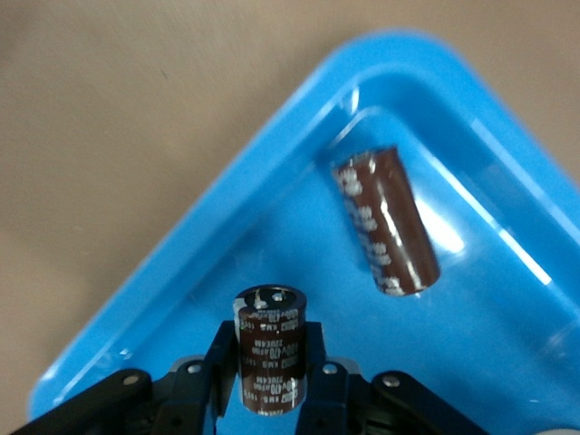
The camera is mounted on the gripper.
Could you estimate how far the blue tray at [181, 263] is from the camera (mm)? Depth: 147 millimetres.
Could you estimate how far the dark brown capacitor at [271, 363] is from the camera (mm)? Depth: 136 millimetres.
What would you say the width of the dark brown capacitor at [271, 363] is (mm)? 27 millimetres, roughly.
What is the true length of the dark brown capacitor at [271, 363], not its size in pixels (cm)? My estimate is 5.2 centimetres.
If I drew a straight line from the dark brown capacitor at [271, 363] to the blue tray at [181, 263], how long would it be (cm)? roughly 5.5 centimetres
